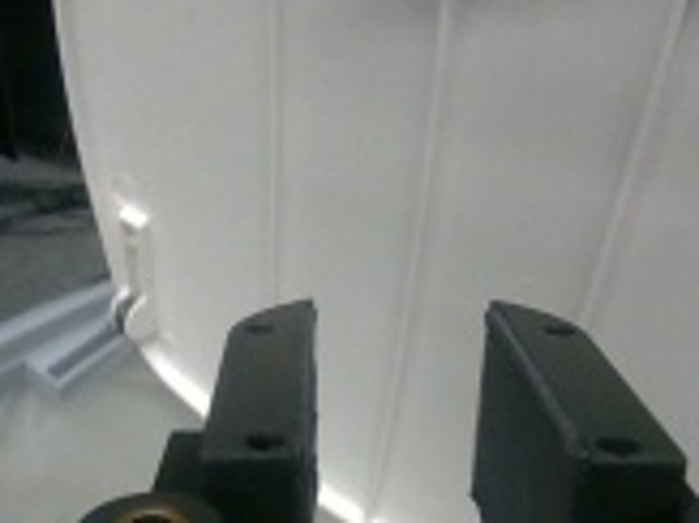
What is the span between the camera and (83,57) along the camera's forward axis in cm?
19.2

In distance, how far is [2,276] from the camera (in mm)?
1531

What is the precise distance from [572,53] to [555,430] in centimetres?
7.0

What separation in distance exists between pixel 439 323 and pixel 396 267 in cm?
1.3

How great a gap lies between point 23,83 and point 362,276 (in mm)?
1604

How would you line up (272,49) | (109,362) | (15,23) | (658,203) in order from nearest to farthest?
(658,203), (272,49), (109,362), (15,23)

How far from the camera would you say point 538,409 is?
84mm

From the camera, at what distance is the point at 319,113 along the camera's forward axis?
0.168 metres

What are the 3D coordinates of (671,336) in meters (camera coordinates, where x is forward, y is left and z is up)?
(0.145, -0.049, -0.012)

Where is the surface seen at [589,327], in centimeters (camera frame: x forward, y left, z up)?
(15.4, -3.9, -1.1)

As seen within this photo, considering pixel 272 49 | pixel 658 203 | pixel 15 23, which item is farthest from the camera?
pixel 15 23

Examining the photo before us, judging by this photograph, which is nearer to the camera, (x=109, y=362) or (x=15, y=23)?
(x=109, y=362)

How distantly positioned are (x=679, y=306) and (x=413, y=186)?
48 millimetres

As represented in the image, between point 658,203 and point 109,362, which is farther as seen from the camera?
point 109,362

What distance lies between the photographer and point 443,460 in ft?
0.633

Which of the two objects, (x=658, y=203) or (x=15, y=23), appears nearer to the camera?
(x=658, y=203)

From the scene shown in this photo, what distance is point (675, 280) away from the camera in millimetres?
140

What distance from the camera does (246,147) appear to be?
0.183 meters

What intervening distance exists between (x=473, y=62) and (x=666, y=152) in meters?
0.031

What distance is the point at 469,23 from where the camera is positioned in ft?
0.461

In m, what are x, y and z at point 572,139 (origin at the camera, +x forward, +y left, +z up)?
(0.140, -0.032, 0.017)

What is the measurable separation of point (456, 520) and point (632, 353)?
6.7 cm

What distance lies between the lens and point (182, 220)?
0.676 ft
